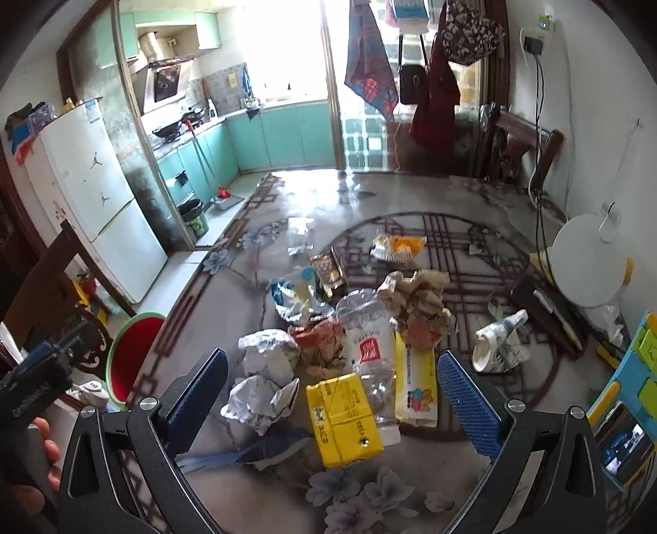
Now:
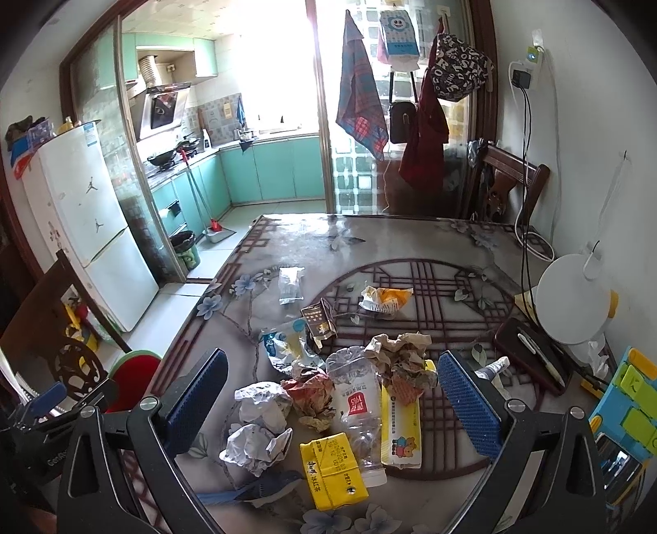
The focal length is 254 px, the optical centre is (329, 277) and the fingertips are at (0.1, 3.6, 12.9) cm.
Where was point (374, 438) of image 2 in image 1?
[388, 391]
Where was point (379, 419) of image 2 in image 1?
[393, 370]
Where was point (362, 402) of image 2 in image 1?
[375, 348]
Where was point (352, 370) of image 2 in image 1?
[365, 314]
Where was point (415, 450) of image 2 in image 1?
[432, 404]
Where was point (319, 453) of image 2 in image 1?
[327, 397]
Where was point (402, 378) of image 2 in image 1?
[419, 321]
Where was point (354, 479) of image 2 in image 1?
[367, 429]
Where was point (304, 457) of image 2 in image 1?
[310, 402]
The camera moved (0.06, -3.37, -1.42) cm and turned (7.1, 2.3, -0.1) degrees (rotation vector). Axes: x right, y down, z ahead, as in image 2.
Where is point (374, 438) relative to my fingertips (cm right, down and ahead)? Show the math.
Match in image 1: (388, 391)
Lens distortion: too large to triangulate
Depth by eye ~ 25.3 cm
Right of the camera ~ 5.4 cm
Down from the camera ~ 19.1 cm
From the fingertips = (right, down, depth) - fingertips = (5.4, 19.1, 25.3) - (0.1, 3.6, 12.9) = (5.3, 15.5, 12.4) cm
Is that point where the fingertips would close? no
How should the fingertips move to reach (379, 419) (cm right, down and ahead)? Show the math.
Match in image 1: (393, 370)
Lens distortion: too large to triangulate
Depth by eye ~ 23.8 cm
Right of the camera ~ 5.4 cm
Down from the camera ~ 15.3 cm
From the fingertips = (right, down, depth) - fingertips = (5.4, 15.3, 23.8) - (0.1, 3.6, 12.9) = (5.3, 11.7, 10.9) cm
Is that point where the fingertips would close? no
